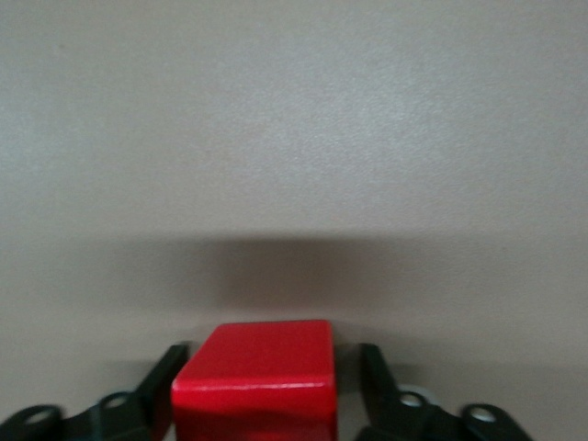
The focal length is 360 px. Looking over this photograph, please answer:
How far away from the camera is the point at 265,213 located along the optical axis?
142mm

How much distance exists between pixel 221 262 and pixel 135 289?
0.126ft

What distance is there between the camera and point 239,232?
0.14 metres

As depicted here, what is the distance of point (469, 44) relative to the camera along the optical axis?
13.3cm

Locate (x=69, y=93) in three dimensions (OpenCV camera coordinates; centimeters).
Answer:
(-9.2, -5.3, 14.2)

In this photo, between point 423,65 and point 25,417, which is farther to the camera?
point 423,65

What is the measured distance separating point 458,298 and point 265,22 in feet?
0.43

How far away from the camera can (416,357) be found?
143 millimetres

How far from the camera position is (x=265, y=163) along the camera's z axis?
140 mm

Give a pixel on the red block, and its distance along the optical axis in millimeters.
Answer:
[257, 378], 95 millimeters

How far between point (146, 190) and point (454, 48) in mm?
132

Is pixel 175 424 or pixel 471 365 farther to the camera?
pixel 471 365

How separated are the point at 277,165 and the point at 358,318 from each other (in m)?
0.07

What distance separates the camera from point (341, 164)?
139 millimetres

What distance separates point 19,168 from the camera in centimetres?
14.5

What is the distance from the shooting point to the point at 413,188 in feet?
0.45

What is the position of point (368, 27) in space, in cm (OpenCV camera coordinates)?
(2.7, -7.5, 13.5)
